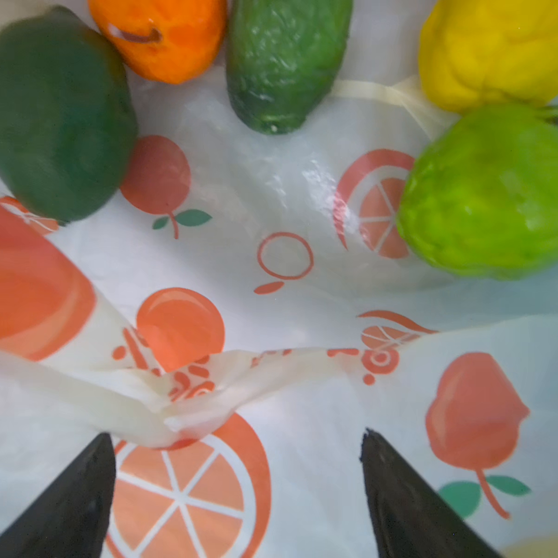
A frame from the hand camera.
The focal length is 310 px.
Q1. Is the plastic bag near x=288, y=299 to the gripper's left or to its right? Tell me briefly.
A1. Right, no doubt.

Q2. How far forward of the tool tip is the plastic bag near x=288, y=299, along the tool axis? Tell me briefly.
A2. Estimated 10.4 cm.

